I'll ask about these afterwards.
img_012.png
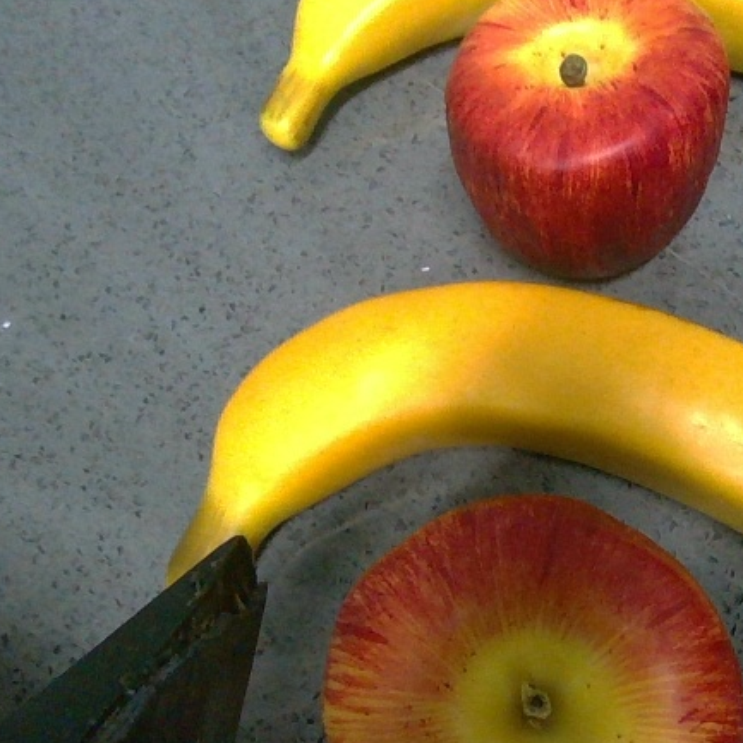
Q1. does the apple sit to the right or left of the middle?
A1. Right

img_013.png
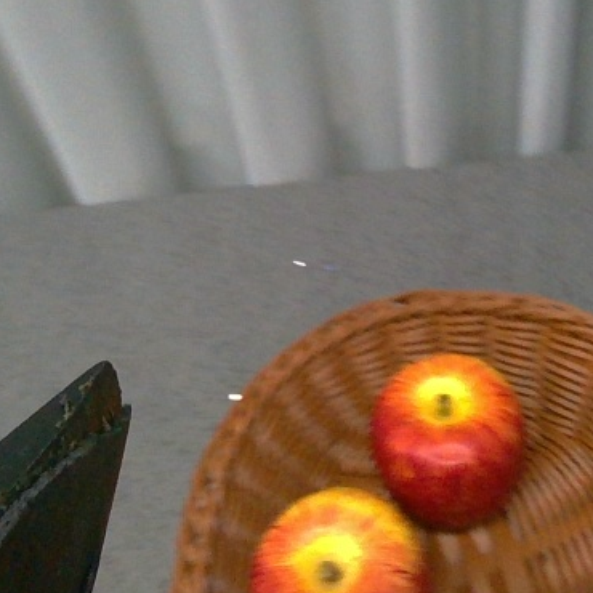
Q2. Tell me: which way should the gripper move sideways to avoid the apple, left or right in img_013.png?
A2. Left

